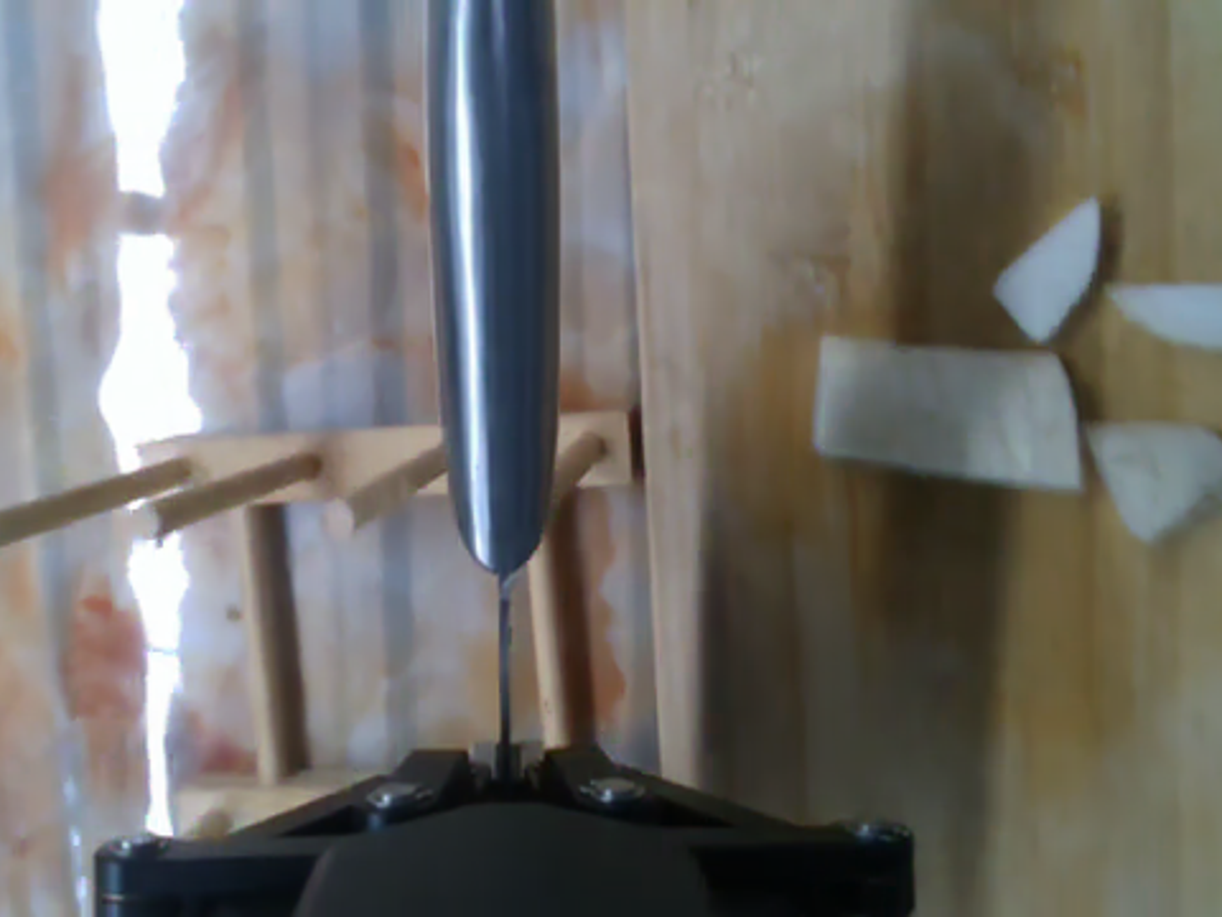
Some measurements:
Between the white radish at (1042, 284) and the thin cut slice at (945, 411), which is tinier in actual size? The white radish
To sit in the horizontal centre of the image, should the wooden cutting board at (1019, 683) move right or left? Left
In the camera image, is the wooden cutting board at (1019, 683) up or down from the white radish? Down
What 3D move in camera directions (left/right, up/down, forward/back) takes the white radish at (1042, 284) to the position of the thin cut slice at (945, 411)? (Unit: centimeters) 2.5 cm to the left / 3.3 cm down / 0.2 cm back
